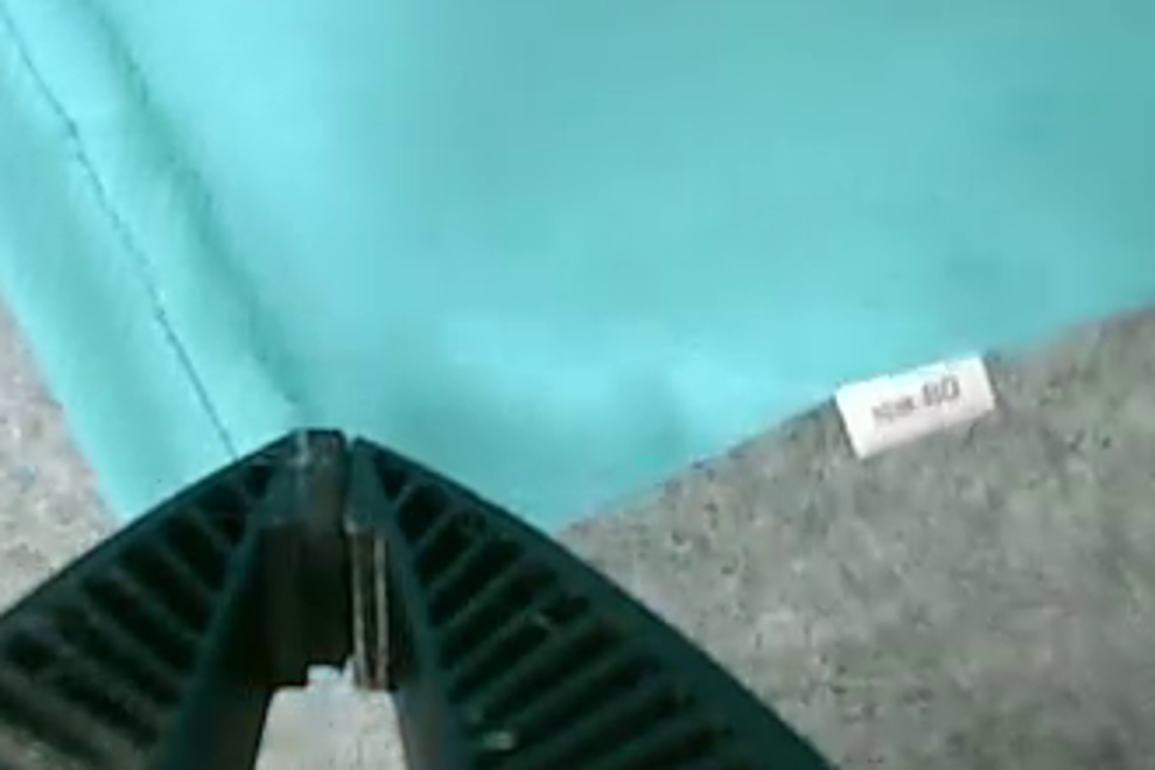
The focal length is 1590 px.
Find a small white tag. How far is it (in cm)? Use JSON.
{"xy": [918, 404], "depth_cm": 16.0}
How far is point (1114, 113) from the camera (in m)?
0.146
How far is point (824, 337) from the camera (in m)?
0.156
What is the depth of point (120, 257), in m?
0.153
